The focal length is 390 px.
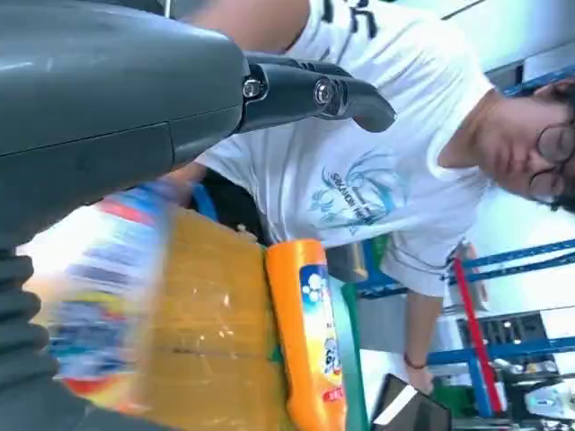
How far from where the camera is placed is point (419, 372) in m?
1.008

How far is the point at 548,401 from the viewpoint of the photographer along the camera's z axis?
276.6 centimetres

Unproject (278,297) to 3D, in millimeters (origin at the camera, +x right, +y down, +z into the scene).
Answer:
(-11, 102, 479)

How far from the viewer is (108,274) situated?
1.046 ft

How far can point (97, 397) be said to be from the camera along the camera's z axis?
28.2 cm

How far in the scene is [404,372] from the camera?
3.185ft

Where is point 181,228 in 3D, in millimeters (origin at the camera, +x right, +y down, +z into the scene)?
(-111, 14, 404)

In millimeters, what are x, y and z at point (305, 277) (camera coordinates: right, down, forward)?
(23, 77, 474)

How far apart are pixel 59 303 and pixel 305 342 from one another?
0.268 meters

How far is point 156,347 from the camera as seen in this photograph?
33.6 cm

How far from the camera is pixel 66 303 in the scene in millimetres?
282

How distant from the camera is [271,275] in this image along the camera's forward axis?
1.608 feet

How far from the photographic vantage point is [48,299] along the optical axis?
0.896ft
